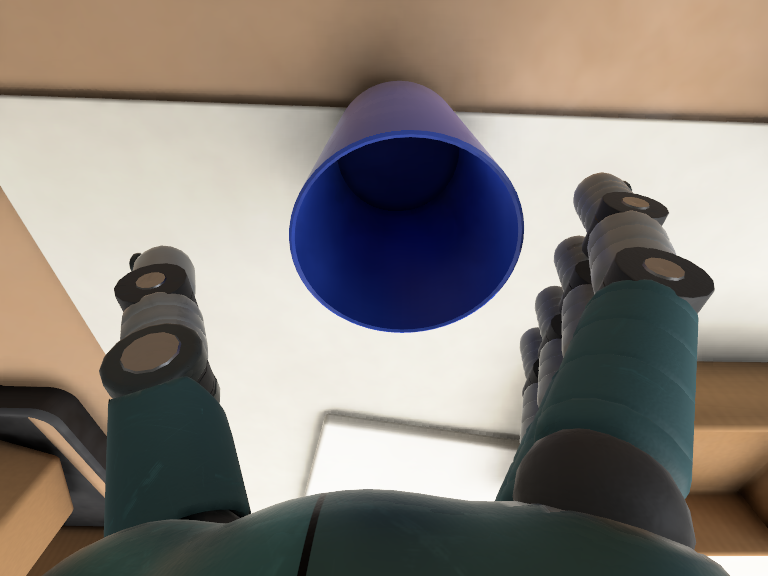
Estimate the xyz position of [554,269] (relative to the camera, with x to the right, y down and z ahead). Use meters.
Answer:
(0.125, -0.014, 0.277)

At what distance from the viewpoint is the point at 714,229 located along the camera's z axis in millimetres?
256

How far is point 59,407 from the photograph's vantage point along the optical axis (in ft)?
1.199

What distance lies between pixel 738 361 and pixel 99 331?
559mm

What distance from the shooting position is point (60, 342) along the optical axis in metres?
0.335

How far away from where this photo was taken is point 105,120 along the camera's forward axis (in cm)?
21.3

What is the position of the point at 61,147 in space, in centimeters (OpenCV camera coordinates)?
(-19.0, -8.3, 22.3)

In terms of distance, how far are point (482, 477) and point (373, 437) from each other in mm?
154

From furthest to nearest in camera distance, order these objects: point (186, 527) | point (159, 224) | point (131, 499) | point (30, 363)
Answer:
point (30, 363)
point (159, 224)
point (131, 499)
point (186, 527)

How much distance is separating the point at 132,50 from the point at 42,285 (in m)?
0.207

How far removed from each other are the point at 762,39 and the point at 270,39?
0.836 ft

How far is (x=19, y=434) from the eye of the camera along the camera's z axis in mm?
456

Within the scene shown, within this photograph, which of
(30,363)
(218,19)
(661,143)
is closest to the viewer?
(218,19)

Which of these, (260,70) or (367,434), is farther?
(367,434)

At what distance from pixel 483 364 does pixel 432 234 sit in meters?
0.178

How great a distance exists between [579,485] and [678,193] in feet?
0.891

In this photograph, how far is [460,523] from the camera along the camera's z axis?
0.036 meters

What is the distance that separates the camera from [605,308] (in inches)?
2.67

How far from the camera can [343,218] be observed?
0.202 m

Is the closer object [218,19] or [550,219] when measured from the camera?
[218,19]

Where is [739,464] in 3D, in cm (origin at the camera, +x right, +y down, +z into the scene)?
(39.6, 19.7, 42.1)

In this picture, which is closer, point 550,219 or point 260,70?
point 260,70

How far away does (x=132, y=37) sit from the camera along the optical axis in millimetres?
195
